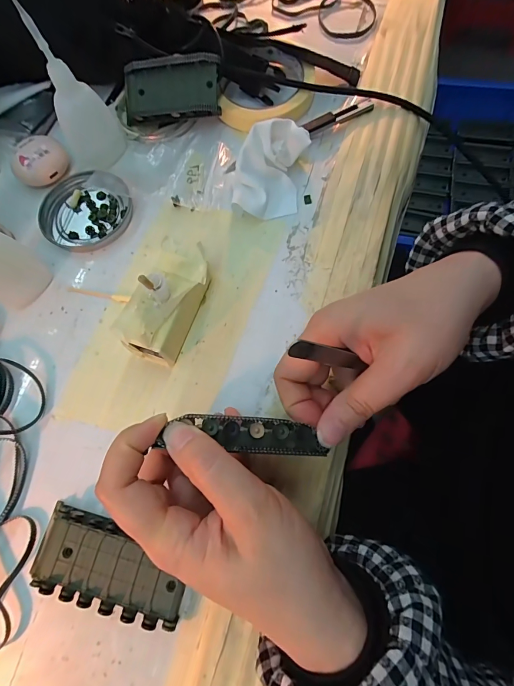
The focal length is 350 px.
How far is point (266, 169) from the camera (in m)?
0.271
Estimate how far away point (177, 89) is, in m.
0.308
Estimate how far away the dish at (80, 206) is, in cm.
30.7
